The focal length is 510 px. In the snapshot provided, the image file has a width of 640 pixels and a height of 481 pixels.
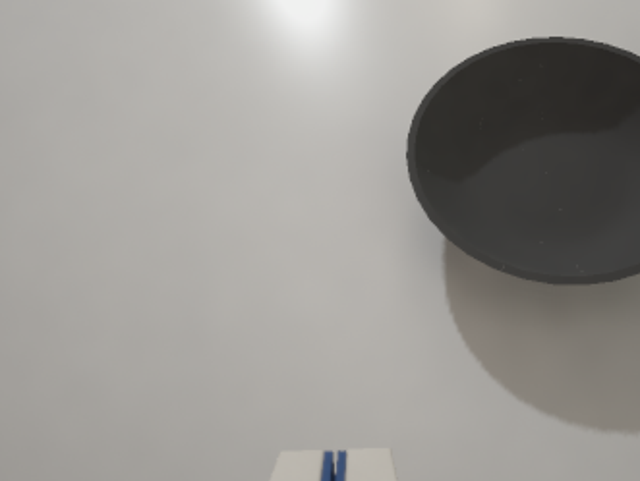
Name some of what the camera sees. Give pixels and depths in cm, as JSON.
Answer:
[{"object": "bowl", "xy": [563, 161], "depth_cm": 18.9}]

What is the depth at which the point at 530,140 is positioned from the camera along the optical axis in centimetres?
19.6

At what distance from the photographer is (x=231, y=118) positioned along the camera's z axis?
0.797ft

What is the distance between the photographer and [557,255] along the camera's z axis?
0.17 metres

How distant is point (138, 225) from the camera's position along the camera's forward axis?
227 millimetres

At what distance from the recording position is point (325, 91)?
0.780 feet
